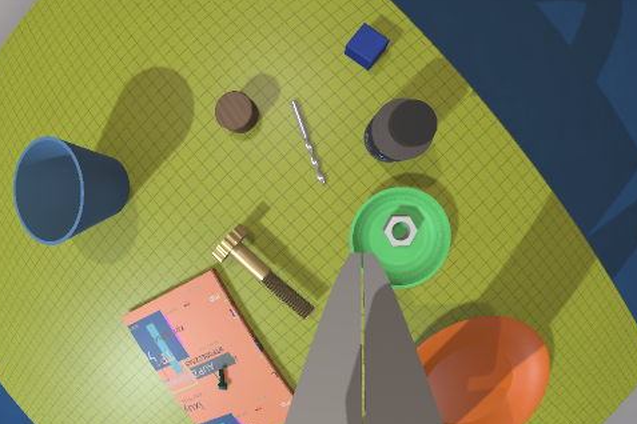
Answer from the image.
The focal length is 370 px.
How much should the claw move across and up or down to aim at the bolt @ x=222, y=383? left 5.5 inches / down 7.9 inches
How far is the bolt @ x=261, y=271 in front of your fingers, counting only the direction they point? 4.1 inches
Distance and direction, both horizontal and vertical, from the gripper's aim to the bolt @ x=261, y=271? left 3.4 inches / down 3.4 inches
Tell me the horizontal and vertical moves to align the end effector with the block @ x=366, y=46. right 0.2 inches / up 3.4 inches
In this picture, the cylinder @ x=237, y=112 is left of the gripper or right? left
